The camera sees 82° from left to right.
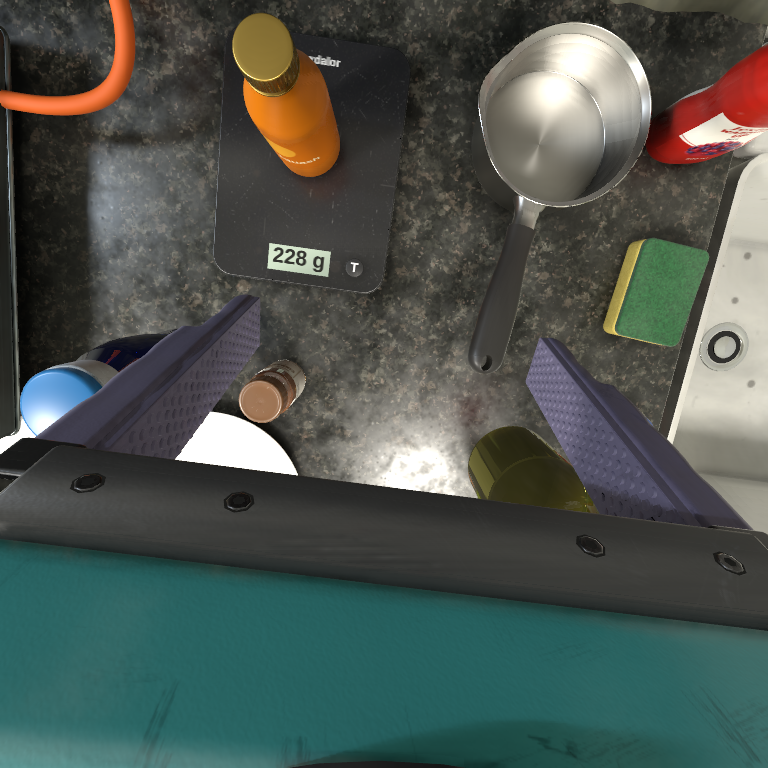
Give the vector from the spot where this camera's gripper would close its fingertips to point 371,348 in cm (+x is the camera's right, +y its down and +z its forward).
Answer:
(-2.0, -1.8, 26.2)

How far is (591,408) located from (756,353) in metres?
0.926

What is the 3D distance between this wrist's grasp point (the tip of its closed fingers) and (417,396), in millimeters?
276

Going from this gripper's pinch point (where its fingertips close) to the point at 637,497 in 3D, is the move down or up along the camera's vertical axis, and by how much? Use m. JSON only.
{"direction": "down", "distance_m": 0.050}

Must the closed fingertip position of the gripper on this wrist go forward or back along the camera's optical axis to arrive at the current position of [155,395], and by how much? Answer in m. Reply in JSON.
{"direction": "back", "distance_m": 0.091}

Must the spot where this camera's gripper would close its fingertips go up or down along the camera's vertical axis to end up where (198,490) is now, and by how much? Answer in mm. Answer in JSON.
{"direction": "down", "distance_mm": 38}

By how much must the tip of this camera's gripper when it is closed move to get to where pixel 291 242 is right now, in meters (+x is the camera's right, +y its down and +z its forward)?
(-0.096, -0.118, 0.223)

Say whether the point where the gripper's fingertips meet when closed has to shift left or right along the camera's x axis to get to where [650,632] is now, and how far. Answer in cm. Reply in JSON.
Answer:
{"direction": "right", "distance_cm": 3.0}

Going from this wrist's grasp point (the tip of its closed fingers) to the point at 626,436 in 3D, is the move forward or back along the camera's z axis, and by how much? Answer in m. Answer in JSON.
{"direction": "back", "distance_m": 0.076}

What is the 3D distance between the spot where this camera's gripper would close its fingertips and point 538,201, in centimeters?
24.9

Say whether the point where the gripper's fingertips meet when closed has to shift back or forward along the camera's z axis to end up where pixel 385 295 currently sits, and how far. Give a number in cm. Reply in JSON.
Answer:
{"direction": "forward", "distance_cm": 25.1}

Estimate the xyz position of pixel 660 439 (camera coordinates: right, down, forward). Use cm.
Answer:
(8.2, 1.7, 13.1)

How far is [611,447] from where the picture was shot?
13.2cm

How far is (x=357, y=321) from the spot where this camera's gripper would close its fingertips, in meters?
0.262

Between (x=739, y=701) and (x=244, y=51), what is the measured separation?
32.4 centimetres

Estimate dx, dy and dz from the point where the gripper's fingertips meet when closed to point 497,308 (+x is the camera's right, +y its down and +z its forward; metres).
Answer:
(0.090, -0.044, 0.167)

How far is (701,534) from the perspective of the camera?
0.263 ft

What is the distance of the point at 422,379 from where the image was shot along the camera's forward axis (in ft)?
1.562

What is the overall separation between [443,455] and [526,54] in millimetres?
381

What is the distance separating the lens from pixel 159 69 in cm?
41.6
